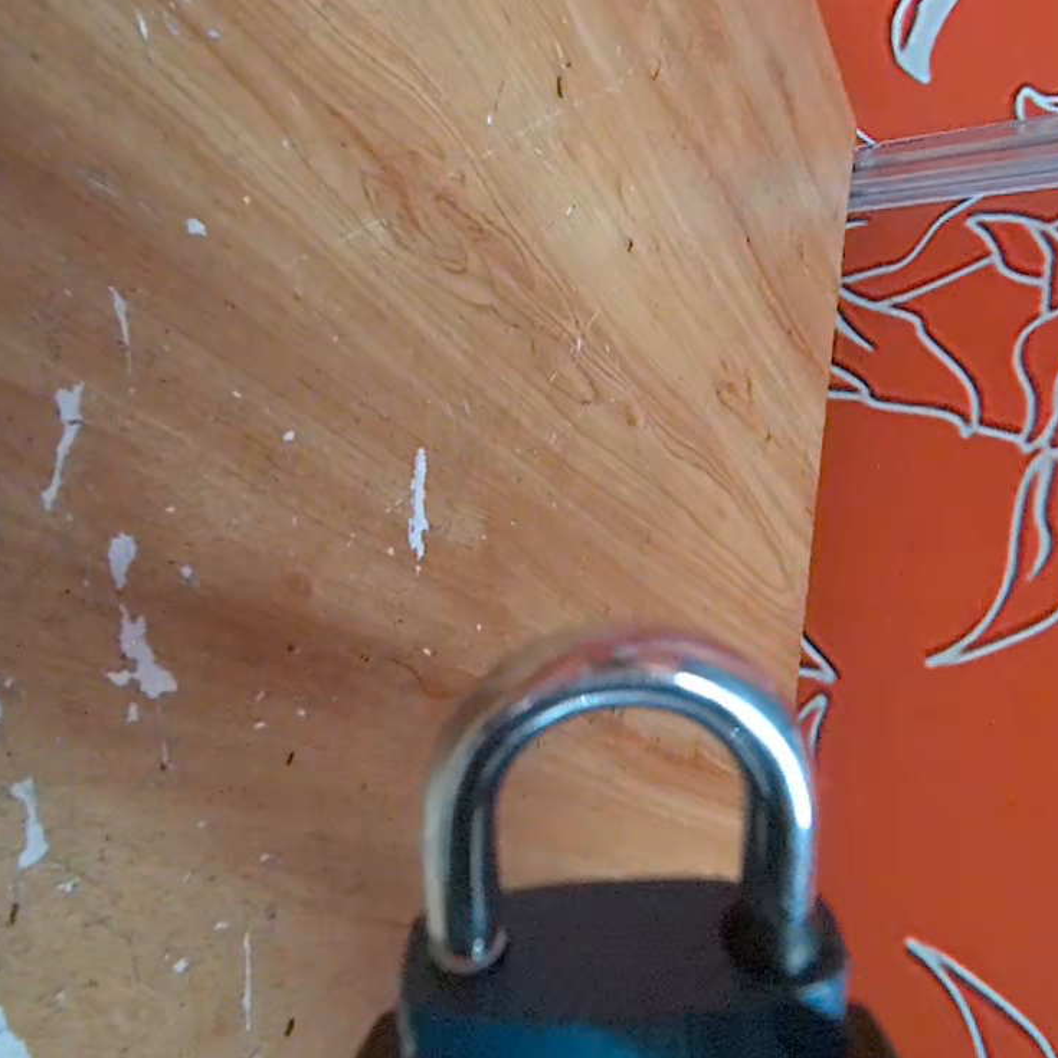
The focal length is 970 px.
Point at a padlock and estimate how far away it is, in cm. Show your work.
Pixel: (615, 1018)
Endpoints: (405, 962), (847, 984)
Span in the image = sqrt((847 - 405)^2 + (984 - 962)^2) = 443 px
True span ≈ 3.7 cm
Distance from the camera = focal length * true span / span in the image = 970 * 3.7 / 443 = 8.1 cm
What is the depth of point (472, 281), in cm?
29.2
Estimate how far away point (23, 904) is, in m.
0.173
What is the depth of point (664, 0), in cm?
41.0
